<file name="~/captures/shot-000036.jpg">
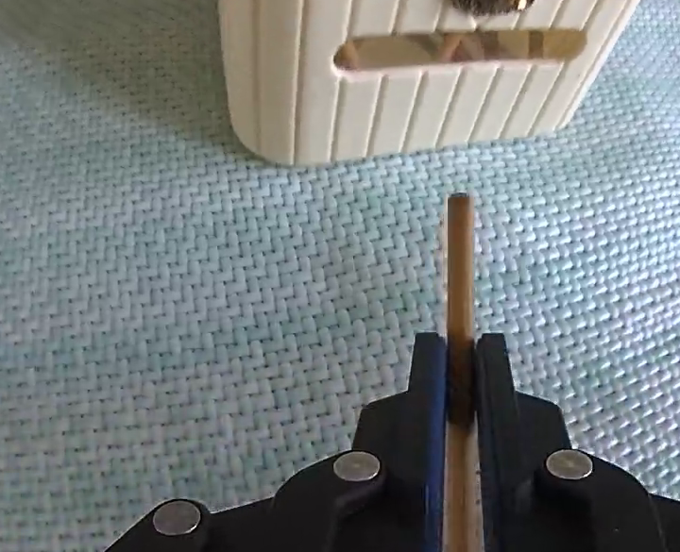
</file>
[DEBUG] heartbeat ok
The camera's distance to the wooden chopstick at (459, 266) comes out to 0.133 m.
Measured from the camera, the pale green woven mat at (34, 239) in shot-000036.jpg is 0.205 m away.
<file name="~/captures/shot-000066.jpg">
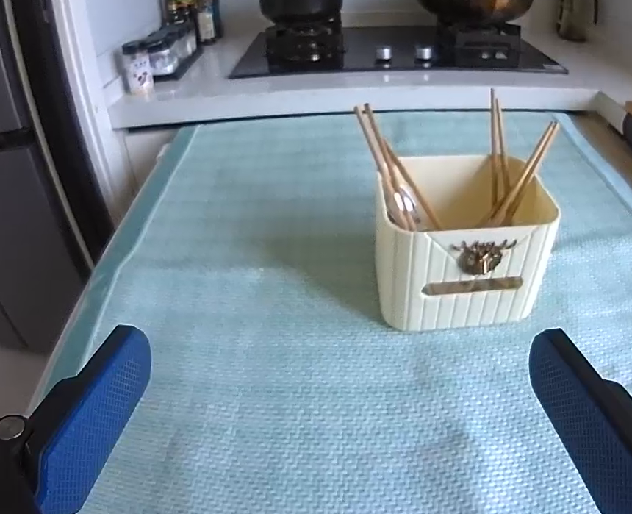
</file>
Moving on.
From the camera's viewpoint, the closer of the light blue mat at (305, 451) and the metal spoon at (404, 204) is the light blue mat.
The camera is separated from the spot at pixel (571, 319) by 0.422 m.
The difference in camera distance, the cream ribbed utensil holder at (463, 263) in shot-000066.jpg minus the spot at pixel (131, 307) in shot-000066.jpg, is -0.113 m.
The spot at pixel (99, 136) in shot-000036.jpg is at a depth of 0.231 m.
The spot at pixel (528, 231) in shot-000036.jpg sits 0.223 m from the camera.
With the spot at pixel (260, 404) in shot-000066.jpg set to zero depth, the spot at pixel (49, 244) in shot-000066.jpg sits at 0.608 m.
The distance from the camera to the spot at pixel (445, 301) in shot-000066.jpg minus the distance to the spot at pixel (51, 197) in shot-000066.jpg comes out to -0.499 m.
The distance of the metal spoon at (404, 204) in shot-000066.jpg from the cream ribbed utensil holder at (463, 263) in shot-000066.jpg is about 0.095 m.
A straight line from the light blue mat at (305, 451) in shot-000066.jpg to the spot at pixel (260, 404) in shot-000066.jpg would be 0.063 m long.
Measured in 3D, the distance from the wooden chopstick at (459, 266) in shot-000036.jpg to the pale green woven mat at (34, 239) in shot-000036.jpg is 0.164 m.
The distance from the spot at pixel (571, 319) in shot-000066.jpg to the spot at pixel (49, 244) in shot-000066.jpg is 1.100 m.
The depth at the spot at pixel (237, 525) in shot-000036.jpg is 0.079 m.
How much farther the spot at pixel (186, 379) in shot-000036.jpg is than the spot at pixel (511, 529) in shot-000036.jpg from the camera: 0.117 m.
